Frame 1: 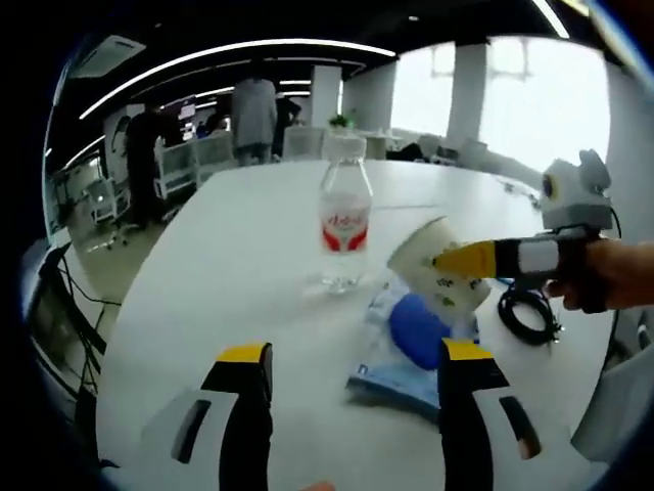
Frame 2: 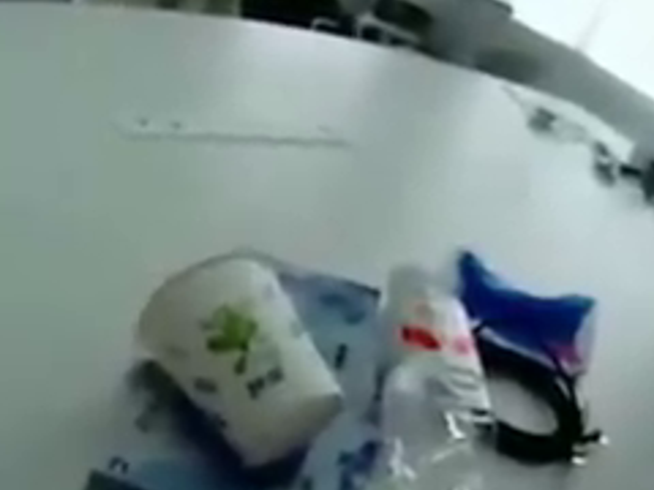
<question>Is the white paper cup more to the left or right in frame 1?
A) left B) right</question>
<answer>B</answer>
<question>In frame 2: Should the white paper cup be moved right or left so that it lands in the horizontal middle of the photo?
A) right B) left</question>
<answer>A</answer>
